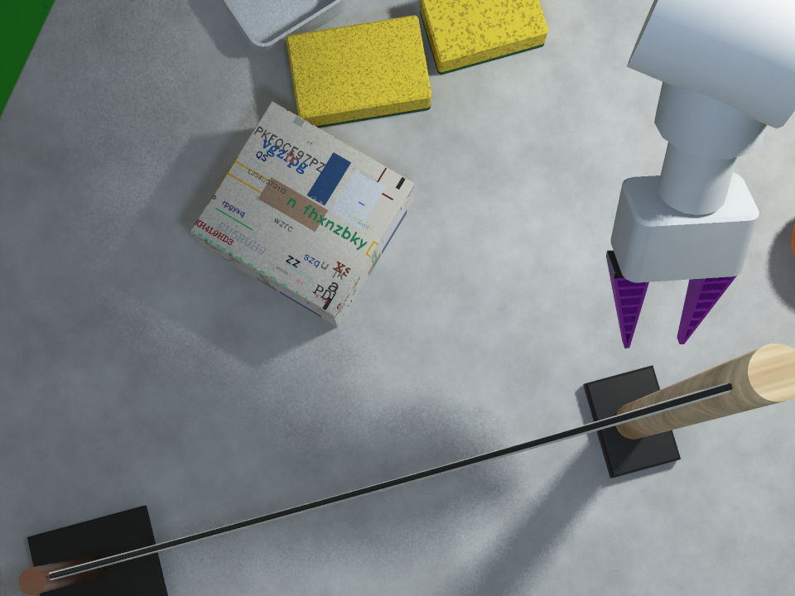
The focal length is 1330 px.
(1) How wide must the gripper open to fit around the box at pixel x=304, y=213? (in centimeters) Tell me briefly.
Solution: About 14.2 centimeters.
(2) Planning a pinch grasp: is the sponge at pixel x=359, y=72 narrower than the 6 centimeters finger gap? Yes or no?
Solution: no
